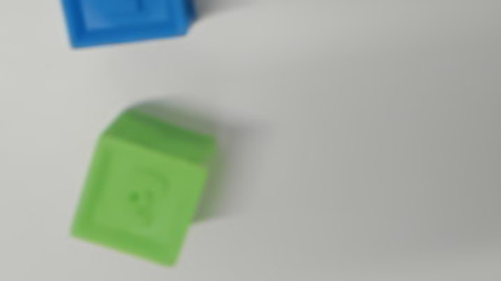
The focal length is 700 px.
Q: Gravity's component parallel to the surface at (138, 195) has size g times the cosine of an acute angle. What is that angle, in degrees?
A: 89
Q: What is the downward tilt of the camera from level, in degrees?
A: 74
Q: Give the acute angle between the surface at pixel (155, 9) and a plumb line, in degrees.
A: 86
